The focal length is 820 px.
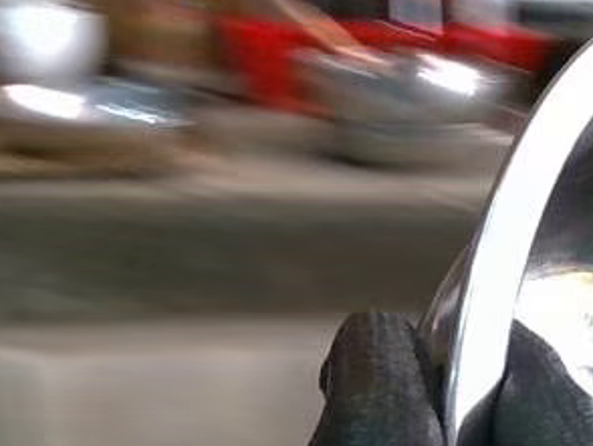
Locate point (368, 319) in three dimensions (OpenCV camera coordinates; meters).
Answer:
(0.008, 0.011, 0.088)

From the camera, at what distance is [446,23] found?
2.884 feet

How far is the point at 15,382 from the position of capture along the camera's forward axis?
1.643 ft

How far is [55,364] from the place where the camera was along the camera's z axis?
500 mm

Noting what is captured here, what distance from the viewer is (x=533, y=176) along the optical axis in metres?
0.088

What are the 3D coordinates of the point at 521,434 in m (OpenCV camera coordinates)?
(0.020, 0.019, 0.071)

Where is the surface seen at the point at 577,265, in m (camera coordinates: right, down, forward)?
(0.052, 0.008, 0.147)

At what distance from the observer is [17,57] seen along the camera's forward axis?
883 millimetres

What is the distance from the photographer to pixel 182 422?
517 mm

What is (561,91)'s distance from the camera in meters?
0.093

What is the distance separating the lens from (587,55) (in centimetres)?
9.7

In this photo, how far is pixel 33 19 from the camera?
88.2cm
